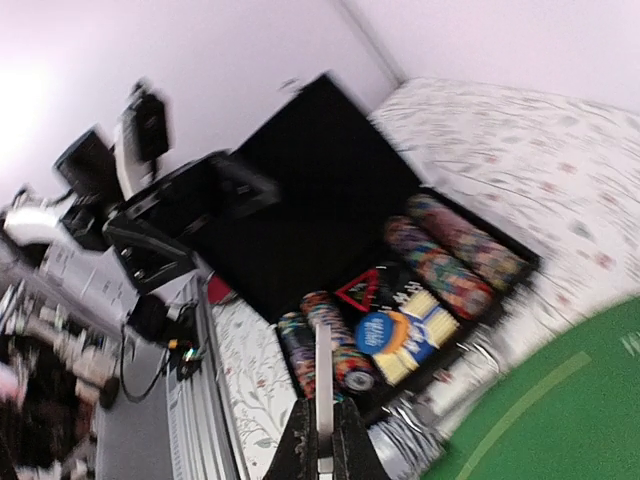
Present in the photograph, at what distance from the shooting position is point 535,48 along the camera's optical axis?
38.5cm

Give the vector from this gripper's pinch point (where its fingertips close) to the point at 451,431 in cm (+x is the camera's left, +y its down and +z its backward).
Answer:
(-11.8, 12.6, -17.2)

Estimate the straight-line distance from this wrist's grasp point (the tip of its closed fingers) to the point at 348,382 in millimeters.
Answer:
268

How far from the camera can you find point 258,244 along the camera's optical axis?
1.507 feet

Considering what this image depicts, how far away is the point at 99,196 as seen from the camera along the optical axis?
288mm

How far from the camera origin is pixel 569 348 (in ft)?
0.78

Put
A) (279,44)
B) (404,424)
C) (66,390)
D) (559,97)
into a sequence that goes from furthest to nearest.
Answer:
(66,390)
(279,44)
(559,97)
(404,424)

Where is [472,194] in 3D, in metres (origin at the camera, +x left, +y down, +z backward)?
(-0.204, -0.059, -0.429)

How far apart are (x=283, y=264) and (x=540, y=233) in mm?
332

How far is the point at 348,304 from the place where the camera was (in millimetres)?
427

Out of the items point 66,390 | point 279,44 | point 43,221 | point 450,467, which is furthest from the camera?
point 66,390

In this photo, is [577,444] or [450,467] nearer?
[577,444]

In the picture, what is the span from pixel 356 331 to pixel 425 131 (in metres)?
0.40

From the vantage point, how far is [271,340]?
0.51 metres

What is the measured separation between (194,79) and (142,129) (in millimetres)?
505

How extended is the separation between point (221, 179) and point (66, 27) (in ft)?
1.99

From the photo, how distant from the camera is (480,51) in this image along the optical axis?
0.50 metres

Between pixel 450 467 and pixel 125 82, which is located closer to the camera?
pixel 450 467

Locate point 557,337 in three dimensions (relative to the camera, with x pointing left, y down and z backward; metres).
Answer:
(-0.216, 0.091, -0.252)

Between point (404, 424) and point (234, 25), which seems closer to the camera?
point (404, 424)

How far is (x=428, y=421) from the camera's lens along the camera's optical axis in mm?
286

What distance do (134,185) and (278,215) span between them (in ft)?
0.71

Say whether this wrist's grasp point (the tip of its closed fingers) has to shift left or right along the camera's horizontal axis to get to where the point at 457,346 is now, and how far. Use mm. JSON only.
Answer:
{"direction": "right", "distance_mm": 124}

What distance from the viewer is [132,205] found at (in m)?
0.26

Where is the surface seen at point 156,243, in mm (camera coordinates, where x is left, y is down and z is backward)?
(112, 4, -213)

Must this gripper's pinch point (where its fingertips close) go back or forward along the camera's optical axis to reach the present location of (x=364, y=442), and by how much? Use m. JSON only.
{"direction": "back", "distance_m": 0.026}

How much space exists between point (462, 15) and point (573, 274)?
0.45m
